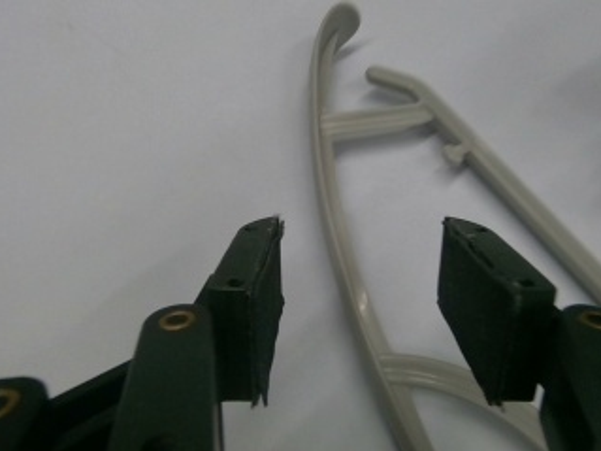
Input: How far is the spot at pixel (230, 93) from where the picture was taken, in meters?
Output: Looking through the camera, the spot at pixel (230, 93) is about 0.205 meters away.
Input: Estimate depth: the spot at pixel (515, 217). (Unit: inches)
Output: The z-distance from the camera to the spot at pixel (515, 217) is 6.5 inches.
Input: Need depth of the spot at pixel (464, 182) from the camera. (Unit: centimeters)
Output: The estimated depth of the spot at pixel (464, 182) from the camera is 17.5 centimeters.
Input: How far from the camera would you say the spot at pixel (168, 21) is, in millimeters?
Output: The estimated depth of the spot at pixel (168, 21) from the camera is 233 millimeters.
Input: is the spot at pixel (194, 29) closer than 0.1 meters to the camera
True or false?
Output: False
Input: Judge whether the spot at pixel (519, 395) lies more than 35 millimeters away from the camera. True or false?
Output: True
